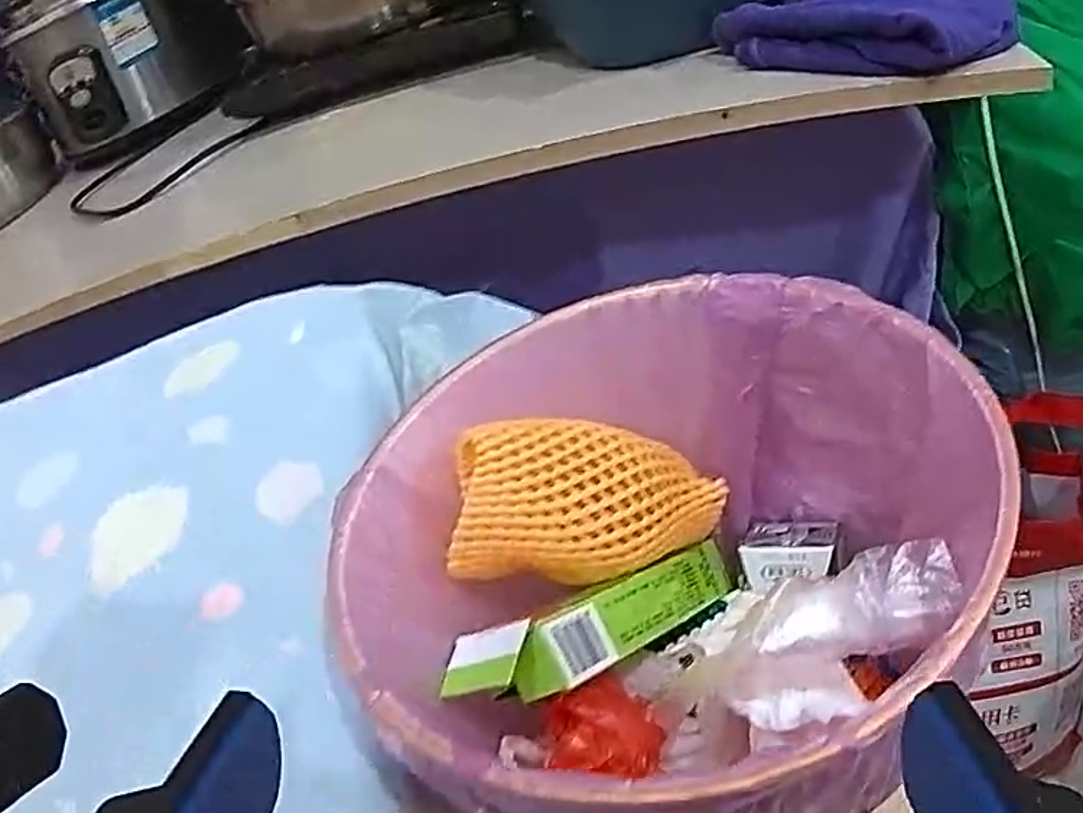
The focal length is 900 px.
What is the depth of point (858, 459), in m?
0.396
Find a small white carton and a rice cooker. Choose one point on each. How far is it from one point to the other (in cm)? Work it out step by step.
Small white carton: pixel (790, 550), depth ≈ 40.9 cm
Rice cooker: pixel (98, 48), depth ≈ 73.9 cm
Gap in the image plane ≈ 75.7 cm
Depth gap = 73.9 − 40.9 = 33.0 cm
Straight-line distance = √(gap in the image plane² + depth gap²) = √(75.7² + 33.0²) = 82.6 cm
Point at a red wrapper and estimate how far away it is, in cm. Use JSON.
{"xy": [599, 727], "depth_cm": 32.6}
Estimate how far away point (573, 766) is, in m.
0.315
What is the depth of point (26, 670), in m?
0.345
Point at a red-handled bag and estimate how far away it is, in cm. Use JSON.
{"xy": [1066, 565], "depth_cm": 73.0}
